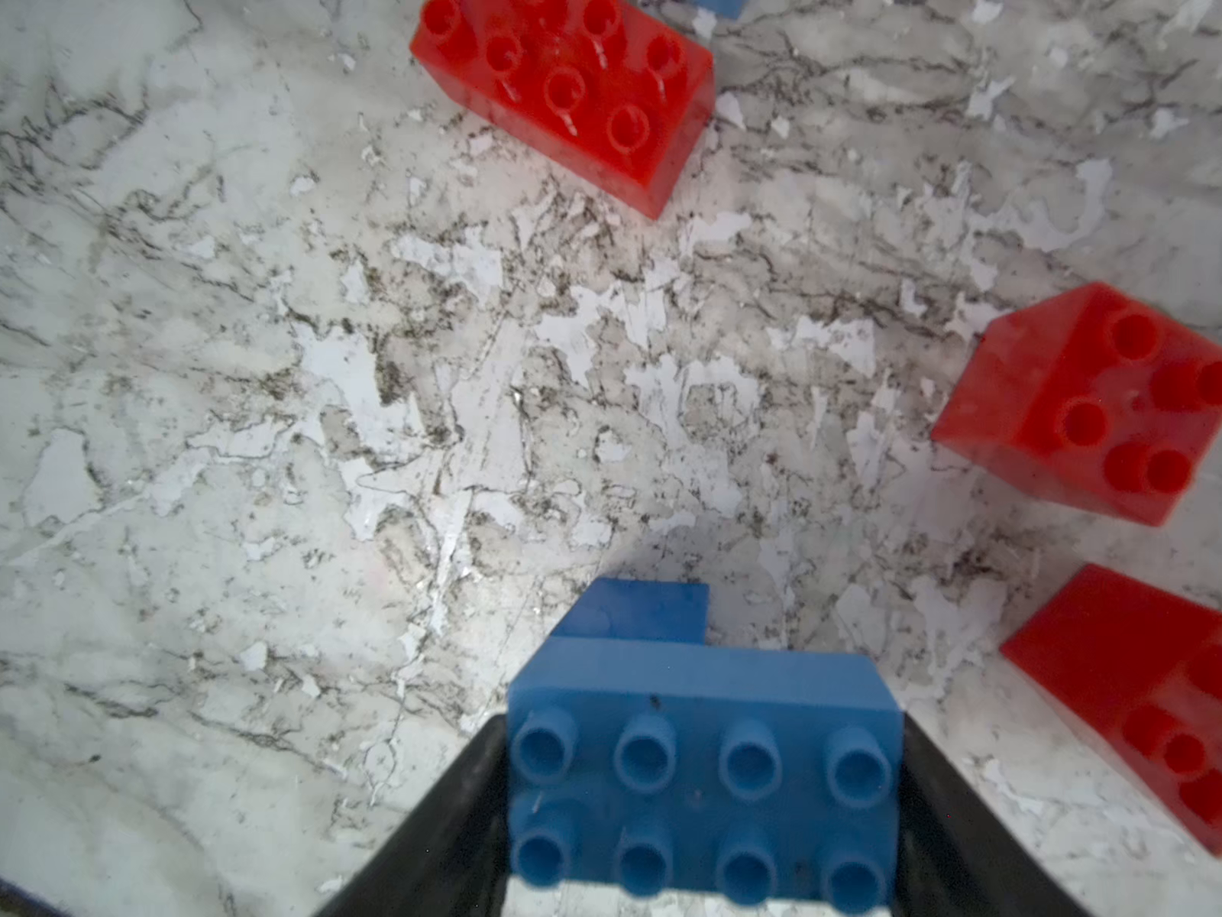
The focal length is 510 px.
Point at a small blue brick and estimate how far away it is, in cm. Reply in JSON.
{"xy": [708, 766], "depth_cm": 6.8}
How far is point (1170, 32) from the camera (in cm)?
12.4
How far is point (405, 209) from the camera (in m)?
0.139
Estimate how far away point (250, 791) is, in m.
0.152
